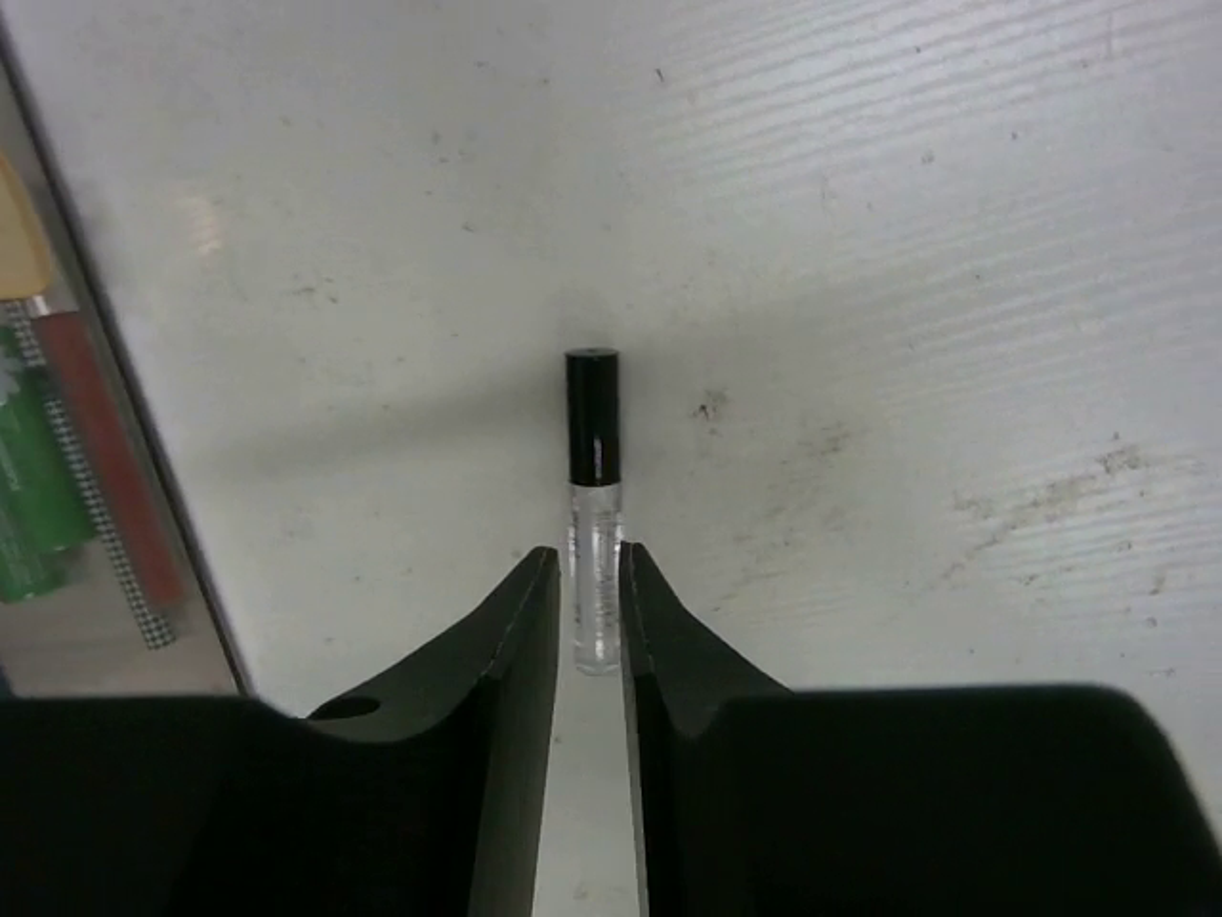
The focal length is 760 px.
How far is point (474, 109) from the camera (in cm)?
18.5
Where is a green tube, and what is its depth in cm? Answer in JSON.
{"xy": [41, 495], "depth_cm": 22.6}
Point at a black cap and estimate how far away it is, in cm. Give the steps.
Position in the image: (592, 371)
Edges: (591, 348), (594, 486)
Span in the image = sqrt((594 - 591)^2 + (486 - 348)^2) = 138 px
Actual span ≈ 3.5 cm
Distance = focal length * actual span / span in the image = 760 * 3.5 / 138 = 19.3 cm
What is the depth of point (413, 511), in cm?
22.2
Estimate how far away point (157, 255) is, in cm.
21.6
